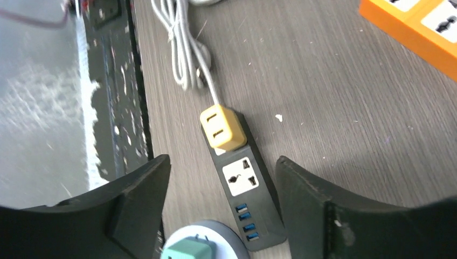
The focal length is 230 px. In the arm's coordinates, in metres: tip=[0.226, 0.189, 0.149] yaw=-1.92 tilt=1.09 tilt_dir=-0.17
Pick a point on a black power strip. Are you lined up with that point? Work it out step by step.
Black power strip: at (246, 181)
Spot straight below the gripper: (257, 166)
Error right in the picture ≈ -0.013 m
Error up in the picture ≈ -0.015 m
Picture right, in the arm's axes = (cos(yaw), sin(yaw)) = (cos(-1.92), sin(-1.92)) = (-0.342, -0.940)
Picture up, in the arm's axes = (-sin(yaw), cos(yaw)) = (0.940, -0.342)
Move = error right × picture right + error up × picture up = -0.013 × (-0.342, -0.940) + (-0.015) × (0.940, -0.342) = (-0.010, 0.017) m
New position = tip + move = (0.226, 0.189) + (-0.010, 0.017) = (0.216, 0.206) m
Distance to move = √((-0.010)² + 0.017²) = 0.01972 m
Lined up (within 0.02 m)? 0.01972 < 0.02, so yes
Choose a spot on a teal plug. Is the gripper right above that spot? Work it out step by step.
Teal plug: at (192, 248)
Spot straight below the gripper: (257, 166)
Error right in the picture ≈ -0.066 m
Error up in the picture ≈ -0.082 m
Picture right, in the arm's axes = (cos(yaw), sin(yaw)) = (cos(-1.92), sin(-1.92)) = (-0.342, -0.940)
Picture up, in the arm's axes = (-sin(yaw), cos(yaw)) = (0.940, -0.342)
Move = error right × picture right + error up × picture up = -0.066 × (-0.342, -0.940) + (-0.082) × (0.940, -0.342) = (-0.055, 0.090) m
New position = tip + move = (0.226, 0.189) + (-0.055, 0.090) = (0.171, 0.279) m
Distance to move = √((-0.055)² + 0.090²) = 0.105 m
Lined up (within 0.02 m)? 0.105 ≥ 0.02, so no
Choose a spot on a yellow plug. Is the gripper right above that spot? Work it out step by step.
Yellow plug: at (224, 132)
Spot straight below the gripper: (257, 166)
Error right in the picture ≈ -0.021 m
Error up in the picture ≈ 0.032 m
Picture right, in the arm's axes = (cos(yaw), sin(yaw)) = (cos(-1.92), sin(-1.92)) = (-0.342, -0.940)
Picture up, in the arm's axes = (-sin(yaw), cos(yaw)) = (0.940, -0.342)
Move = error right × picture right + error up × picture up = -0.021 × (-0.342, -0.940) + 0.032 × (0.940, -0.342) = (0.037, 0.009) m
New position = tip + move = (0.226, 0.189) + (0.037, 0.009) = (0.263, 0.198) m
Distance to move = √(0.037² + 0.009²) = 0.038 m
Lined up (within 0.02 m)? 0.038 ≥ 0.02, so no
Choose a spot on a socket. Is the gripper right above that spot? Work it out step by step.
Socket: at (440, 21)
Spot straight below the gripper: (257, 166)
Error right in the picture ≈ 0.172 m
Error up in the picture ≈ 0.124 m
Picture right, in the arm's axes = (cos(yaw), sin(yaw)) = (cos(-1.92), sin(-1.92)) = (-0.342, -0.940)
Picture up, in the arm's axes = (-sin(yaw), cos(yaw)) = (0.940, -0.342)
Move = error right × picture right + error up × picture up = 0.172 × (-0.342, -0.940) + 0.124 × (0.940, -0.342) = (0.058, -0.204) m
New position = tip + move = (0.226, 0.189) + (0.058, -0.204) = (0.284, -0.015) m
Distance to move = √(0.058² + (-0.204)²) = 0.212 m
Lined up (within 0.02 m)? 0.212 ≥ 0.02, so no
